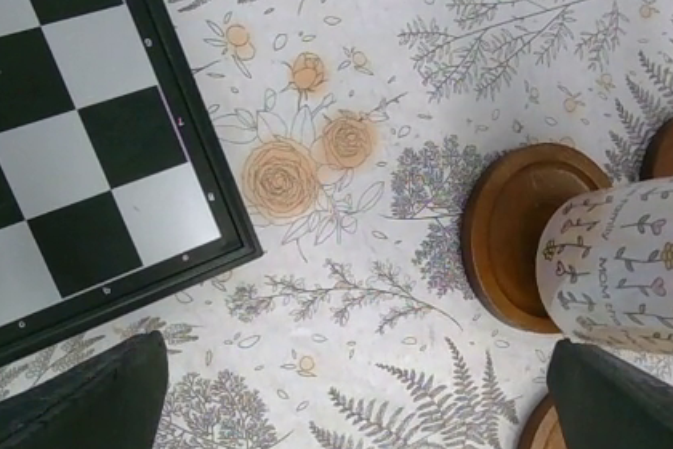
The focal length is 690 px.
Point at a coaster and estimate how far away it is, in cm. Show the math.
Pixel: (539, 175)
Edges: (495, 316), (556, 145)
Apparent size = sqrt((556 - 495)^2 + (316 - 145)^2) = 182 px
Actual size: about 10.5 cm
Depth = focal length * actual size / apparent size = 690 * 10.5 / 182 = 39.8 cm
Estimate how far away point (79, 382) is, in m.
0.110
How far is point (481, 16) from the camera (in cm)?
38.6
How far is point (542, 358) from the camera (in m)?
0.408
